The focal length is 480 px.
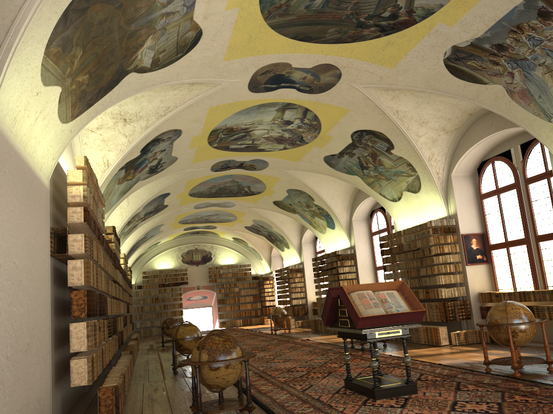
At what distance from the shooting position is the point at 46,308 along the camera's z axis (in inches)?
298

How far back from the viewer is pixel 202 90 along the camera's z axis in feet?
39.3

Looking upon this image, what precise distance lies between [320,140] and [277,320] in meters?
12.3

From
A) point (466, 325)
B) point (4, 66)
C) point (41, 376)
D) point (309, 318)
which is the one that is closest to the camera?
point (4, 66)

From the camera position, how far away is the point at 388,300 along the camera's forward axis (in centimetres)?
836

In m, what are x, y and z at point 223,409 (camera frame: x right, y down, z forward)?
(-0.81, 2.99, 7.39)

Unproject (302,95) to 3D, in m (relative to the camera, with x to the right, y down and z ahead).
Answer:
(0.73, -3.45, 13.64)

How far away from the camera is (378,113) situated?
1409 centimetres

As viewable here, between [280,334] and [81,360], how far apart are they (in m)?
17.8

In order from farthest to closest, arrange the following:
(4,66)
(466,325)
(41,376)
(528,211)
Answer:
(466,325)
(528,211)
(41,376)
(4,66)

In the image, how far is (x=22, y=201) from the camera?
6.36m

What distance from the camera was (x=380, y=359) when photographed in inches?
497

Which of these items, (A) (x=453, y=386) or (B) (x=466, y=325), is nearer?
(A) (x=453, y=386)

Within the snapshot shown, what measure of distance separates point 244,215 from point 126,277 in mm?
8530

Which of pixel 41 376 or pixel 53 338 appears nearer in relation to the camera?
pixel 41 376

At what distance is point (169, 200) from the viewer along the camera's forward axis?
22.9 m

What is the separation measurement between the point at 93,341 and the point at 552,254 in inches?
454

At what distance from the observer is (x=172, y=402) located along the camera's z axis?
9551 mm

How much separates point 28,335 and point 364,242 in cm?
1812

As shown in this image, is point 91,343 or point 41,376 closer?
point 41,376

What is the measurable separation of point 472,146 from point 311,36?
261 inches

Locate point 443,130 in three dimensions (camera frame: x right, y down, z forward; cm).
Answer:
(507, -264, 1458)

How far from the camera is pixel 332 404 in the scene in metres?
8.00
